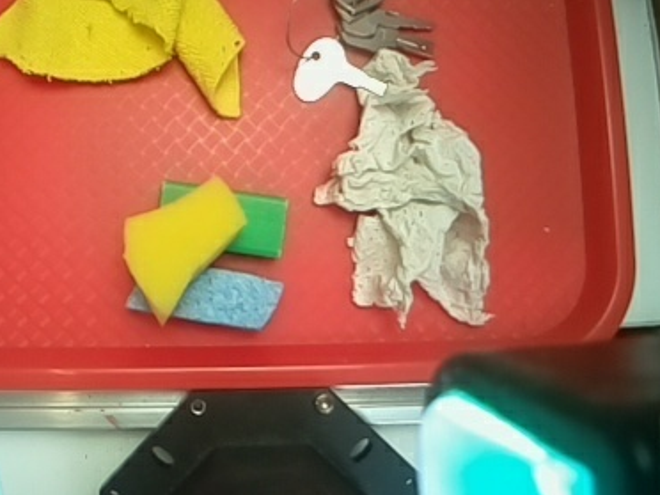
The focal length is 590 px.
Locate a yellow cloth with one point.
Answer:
(112, 22)

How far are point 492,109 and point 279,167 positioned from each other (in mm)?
120

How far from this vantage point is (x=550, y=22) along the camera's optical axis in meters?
0.342

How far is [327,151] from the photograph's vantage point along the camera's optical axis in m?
0.314

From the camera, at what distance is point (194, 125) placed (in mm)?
301

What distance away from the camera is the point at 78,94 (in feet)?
0.948

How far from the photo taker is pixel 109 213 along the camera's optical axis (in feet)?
0.948

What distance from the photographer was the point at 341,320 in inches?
12.19

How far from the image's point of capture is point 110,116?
29.2 centimetres

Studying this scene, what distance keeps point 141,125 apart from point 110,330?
0.108 meters

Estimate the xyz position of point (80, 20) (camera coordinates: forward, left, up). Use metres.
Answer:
(0.285, 0.128, 0.120)

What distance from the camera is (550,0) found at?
343 millimetres

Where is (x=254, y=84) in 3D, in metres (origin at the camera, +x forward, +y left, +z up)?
(0.308, 0.039, 0.087)

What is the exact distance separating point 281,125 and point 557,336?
0.182m
